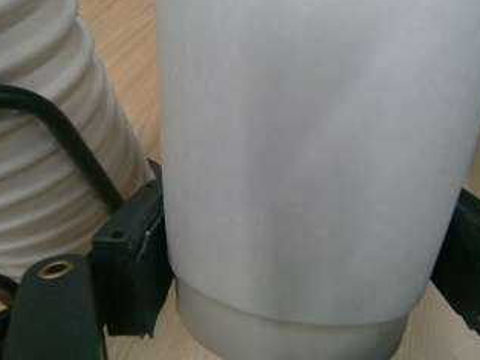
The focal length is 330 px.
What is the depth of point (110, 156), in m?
0.13
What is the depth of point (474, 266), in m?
0.07
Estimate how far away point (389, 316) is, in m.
0.07
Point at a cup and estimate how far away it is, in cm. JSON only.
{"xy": [318, 170], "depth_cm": 5.3}
